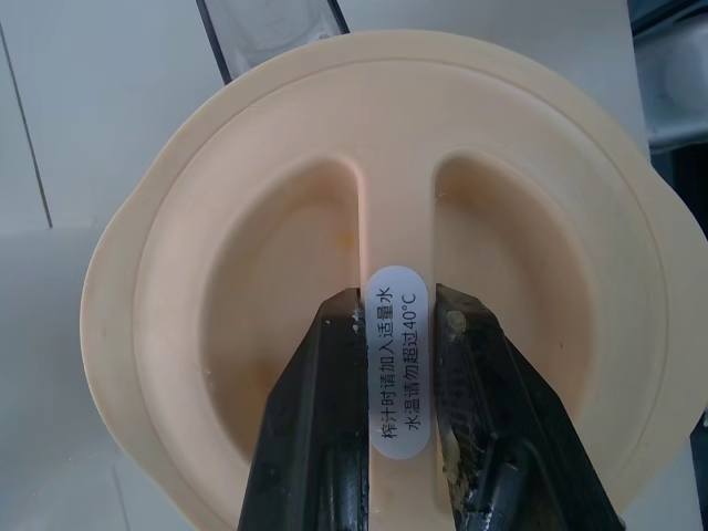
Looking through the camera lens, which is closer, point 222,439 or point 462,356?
point 462,356

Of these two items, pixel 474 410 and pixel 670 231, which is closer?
pixel 474 410

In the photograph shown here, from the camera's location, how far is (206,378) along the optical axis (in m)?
0.098

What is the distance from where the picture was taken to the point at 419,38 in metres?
0.096

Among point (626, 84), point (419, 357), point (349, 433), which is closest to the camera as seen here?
point (349, 433)

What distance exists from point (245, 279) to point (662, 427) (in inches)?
3.98

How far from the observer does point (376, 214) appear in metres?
0.093

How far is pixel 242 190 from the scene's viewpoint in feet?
0.319

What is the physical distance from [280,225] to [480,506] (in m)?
0.072

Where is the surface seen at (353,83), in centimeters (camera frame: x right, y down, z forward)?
(0.1, -4.1, 9.8)

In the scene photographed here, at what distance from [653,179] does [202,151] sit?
0.334 feet

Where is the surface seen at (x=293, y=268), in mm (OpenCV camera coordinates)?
(-14, 0, 109)

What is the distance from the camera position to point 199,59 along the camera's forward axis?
26.1cm

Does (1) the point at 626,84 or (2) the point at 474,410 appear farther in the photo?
(1) the point at 626,84

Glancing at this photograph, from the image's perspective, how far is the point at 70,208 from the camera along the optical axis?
27.5cm

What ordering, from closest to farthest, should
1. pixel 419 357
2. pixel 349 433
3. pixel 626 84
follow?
pixel 349 433
pixel 419 357
pixel 626 84

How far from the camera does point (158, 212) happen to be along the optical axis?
9.9cm

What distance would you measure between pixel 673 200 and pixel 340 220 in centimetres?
7.6

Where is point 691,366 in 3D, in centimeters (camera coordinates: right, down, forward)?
(7.6, 2.2, 9.6)

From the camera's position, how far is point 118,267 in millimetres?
98

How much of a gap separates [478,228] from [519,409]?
0.186 feet

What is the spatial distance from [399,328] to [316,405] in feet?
0.096

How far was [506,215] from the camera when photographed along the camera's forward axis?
10.4cm
